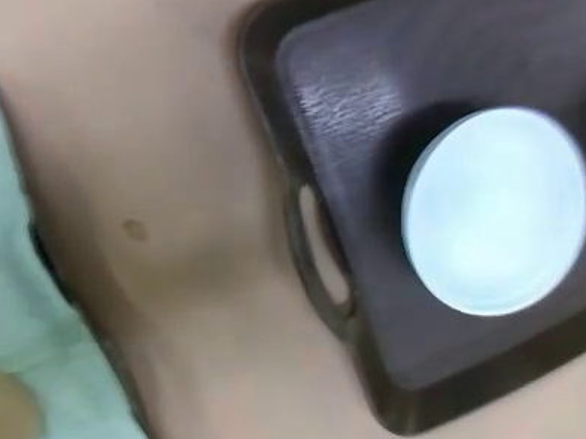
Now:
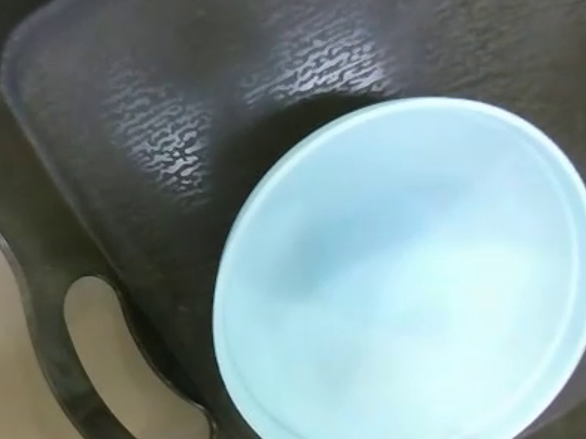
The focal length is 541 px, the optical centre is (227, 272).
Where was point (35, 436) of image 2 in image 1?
[218, 296]
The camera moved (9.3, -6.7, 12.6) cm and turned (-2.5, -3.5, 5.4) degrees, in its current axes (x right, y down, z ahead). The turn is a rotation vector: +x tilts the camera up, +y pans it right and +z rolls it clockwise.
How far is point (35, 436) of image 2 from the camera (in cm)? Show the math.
Match in image 1: (218, 296)
Lens distortion: too large to triangulate
Estimated depth ≈ 20.3 cm
